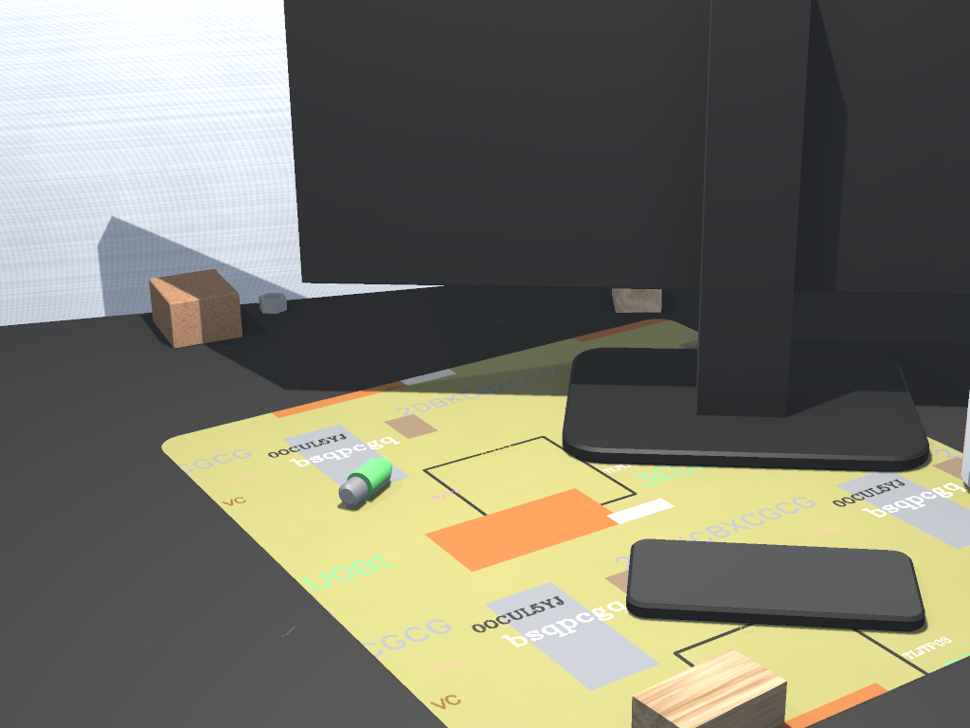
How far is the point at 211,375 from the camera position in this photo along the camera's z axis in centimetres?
106.7

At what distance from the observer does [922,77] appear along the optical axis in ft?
2.948

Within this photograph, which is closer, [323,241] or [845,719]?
[845,719]

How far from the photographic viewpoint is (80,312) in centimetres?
124.6

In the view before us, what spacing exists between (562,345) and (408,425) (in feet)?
0.559

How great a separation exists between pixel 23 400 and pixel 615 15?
46.6 cm

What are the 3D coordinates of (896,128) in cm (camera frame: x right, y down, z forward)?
(24.3, -13.9, 91.1)

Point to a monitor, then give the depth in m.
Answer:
(654, 192), 0.941 m

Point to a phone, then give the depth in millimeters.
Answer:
(774,585), 772 millimeters

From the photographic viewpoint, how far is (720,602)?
75.8 cm

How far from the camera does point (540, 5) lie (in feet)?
2.973

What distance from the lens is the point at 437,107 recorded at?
0.935 metres

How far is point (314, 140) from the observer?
95.1cm

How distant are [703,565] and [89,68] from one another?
2.150 ft

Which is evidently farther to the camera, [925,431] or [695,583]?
[925,431]

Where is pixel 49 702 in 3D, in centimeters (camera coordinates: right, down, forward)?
(-19.8, 15.4, 70.4)

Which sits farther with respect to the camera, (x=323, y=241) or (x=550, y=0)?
(x=323, y=241)

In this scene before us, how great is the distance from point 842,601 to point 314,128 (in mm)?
428

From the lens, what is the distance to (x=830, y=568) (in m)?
0.787
